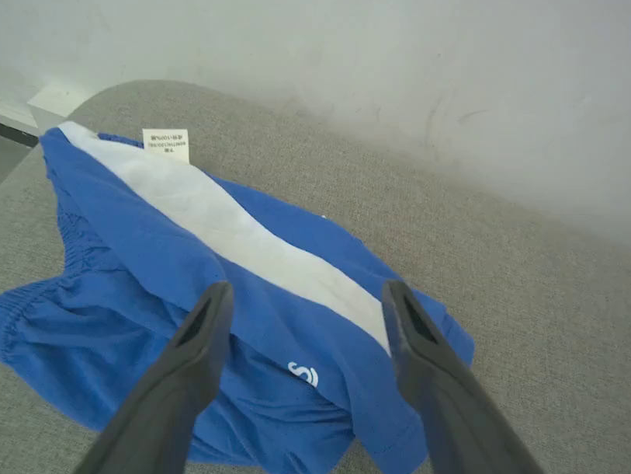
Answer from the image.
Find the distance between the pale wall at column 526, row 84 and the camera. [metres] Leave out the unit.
0.365
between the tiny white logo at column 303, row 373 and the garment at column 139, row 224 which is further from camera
garment
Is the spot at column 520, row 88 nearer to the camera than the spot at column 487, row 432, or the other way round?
spot at column 487, row 432
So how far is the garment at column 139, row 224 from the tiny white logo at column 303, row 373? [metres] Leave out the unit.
0.112
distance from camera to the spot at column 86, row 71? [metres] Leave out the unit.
0.564
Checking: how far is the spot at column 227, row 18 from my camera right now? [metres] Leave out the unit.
0.420
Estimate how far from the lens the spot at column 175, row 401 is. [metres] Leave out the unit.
0.068
